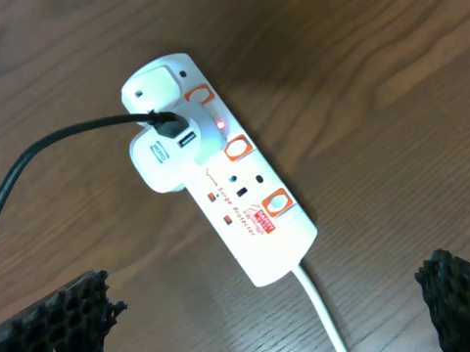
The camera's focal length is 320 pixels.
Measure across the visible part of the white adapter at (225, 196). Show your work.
True size ≈ 20.7 cm
Opposite edges: (134, 74), (283, 275)
Size in the image = √((283 - 134)² + (275 - 74)²) = 250 px
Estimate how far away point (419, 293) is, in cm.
25.7
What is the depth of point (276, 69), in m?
0.284
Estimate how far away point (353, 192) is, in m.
0.269
